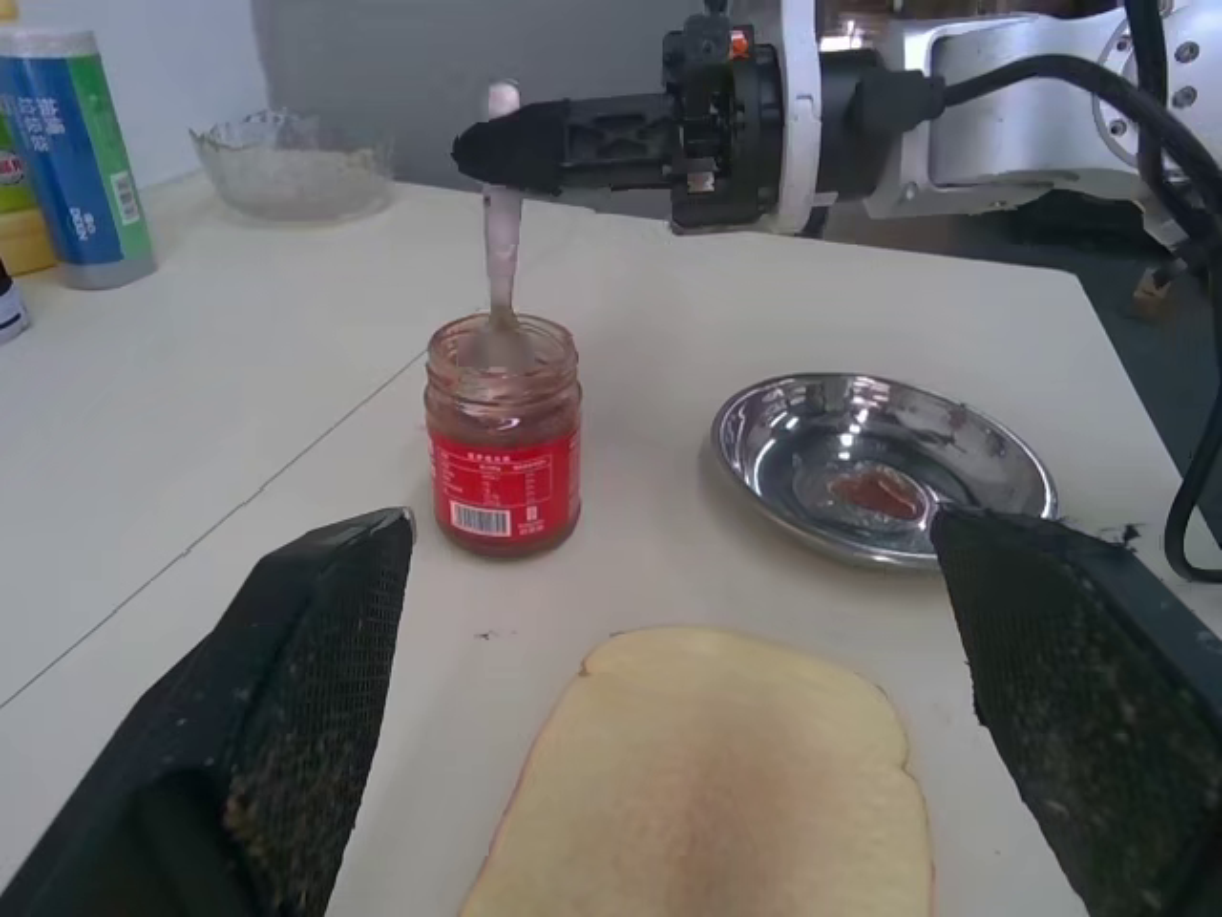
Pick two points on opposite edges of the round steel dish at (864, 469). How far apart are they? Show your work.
Real span ~ 13.4 cm
Edges: (712, 436), (1054, 512)
Apparent span = sqrt((1054 - 712)**2 + (512 - 436)**2) = 350 px
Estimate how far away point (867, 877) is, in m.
0.181
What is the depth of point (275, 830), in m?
0.061
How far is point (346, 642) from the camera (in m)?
0.077
